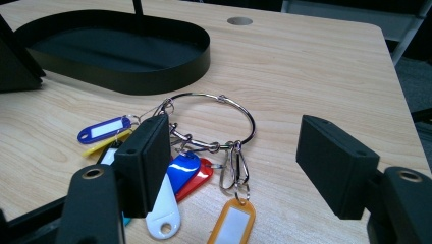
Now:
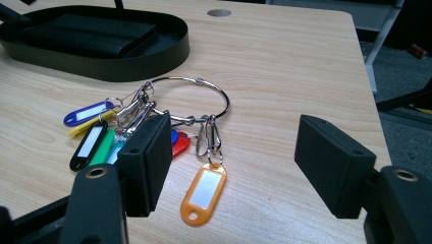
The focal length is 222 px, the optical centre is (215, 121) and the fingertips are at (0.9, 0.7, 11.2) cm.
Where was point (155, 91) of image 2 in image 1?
[175, 109]
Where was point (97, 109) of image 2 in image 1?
[113, 125]
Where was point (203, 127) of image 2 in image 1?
[228, 155]
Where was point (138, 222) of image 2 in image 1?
out of view
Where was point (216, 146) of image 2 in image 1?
[243, 179]
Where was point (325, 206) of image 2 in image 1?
out of view
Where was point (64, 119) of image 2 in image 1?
[78, 135]
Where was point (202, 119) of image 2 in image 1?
[227, 146]
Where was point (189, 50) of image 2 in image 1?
[209, 62]
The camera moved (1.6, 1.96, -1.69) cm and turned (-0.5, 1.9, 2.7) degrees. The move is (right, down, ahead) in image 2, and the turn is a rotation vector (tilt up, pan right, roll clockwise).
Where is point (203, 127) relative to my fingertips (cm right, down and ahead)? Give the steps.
In image 1: (228, 155)
Lens distortion: small
Corrected for the turn = (228, 155) rotated by (0.5, -1.9, -2.7) degrees = (222, 152)
Shift in y = 152 − 127 = 25 px
Pixels from centre = 152 − 121 = 31 px
Depth = (focal length × move down − pixels from centre × move ahead) ÷ shift = (222 × 1.96 − 31 × (-1.69)) ÷ 25 = (435.12 − (-52.39)) ÷ 25 = 487.51 ÷ 25 = 19.5 cm
Right of the camera = (x − centre x) × depth ÷ focal length = (203 − 215) × 19.5 ÷ 222 = -1.1 cm
Down from the camera = (y − centre y) × depth ÷ focal length = (127 − 121) × 19.5 ÷ 222 = 0.5 cm
Offset = (right, down, depth) − fingertips = (-1.1, 0.5, 19.5) − (0.9, 0.7, 11.2) = (-2.0, -0.2, 8.3) cm
Between the fingers? no
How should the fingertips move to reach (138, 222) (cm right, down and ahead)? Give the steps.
In image 1: out of view, so can't triangulate
Depth by eye ≈ 14.4 cm
Right of the camera = (x − centre x) × depth ÷ focal length = (138 − 215) × 14.4 ÷ 222 = -5.0 cm
Down from the camera = (y − centre y) × depth ÷ focal length = (222 − 121) × 14.4 ÷ 222 = 6.6 cm
Offset = (right, down, depth) − fingertips = (-5.0, 6.6, 14.4) − (0.9, 0.7, 11.2) = (-5.9, 5.9, 3.2) cm
Between the fingers? no
